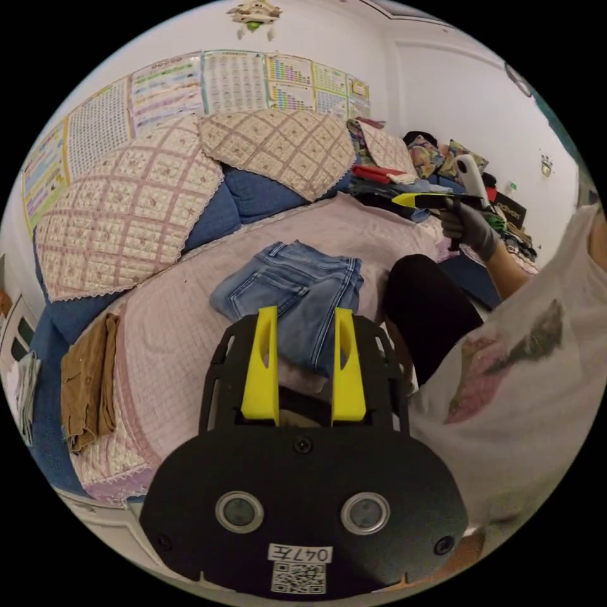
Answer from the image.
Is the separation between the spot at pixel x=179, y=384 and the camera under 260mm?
No.
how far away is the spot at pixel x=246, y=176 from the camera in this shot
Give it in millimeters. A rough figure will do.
It's 942mm away.
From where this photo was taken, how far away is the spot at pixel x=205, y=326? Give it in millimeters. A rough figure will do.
Approximately 553mm.
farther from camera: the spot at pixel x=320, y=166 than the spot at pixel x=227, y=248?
Yes.
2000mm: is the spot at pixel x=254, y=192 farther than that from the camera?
No.
